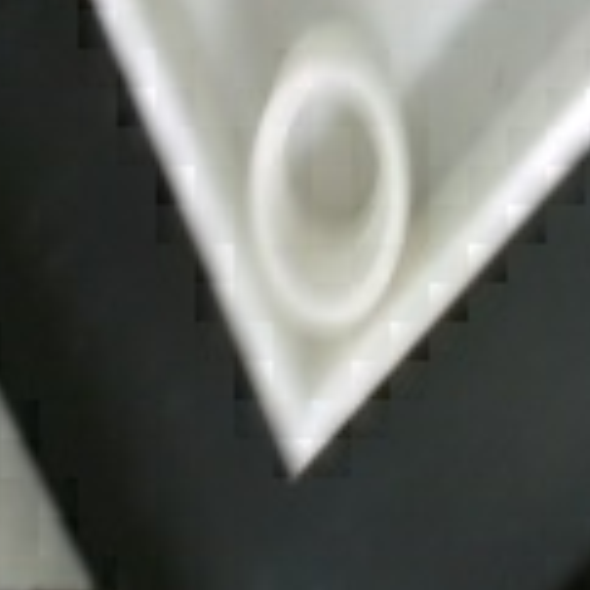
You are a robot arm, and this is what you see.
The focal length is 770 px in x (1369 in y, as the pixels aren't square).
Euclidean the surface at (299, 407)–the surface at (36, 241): 7.3 cm
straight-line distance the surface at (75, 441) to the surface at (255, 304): 6.7 cm
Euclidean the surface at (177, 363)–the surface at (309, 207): 4.1 cm
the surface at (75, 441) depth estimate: 20.6 cm
